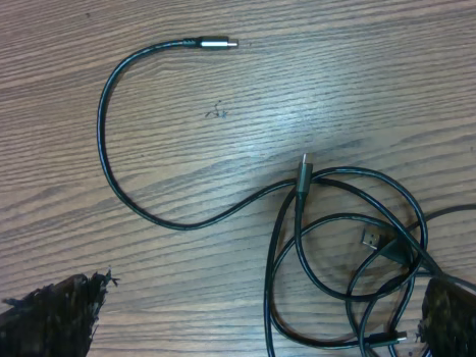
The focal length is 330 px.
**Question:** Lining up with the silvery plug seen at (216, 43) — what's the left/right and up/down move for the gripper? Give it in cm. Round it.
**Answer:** The offset is 4 cm left and 6 cm up.

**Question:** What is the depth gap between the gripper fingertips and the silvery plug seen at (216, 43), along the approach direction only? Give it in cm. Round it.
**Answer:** 21 cm or so.

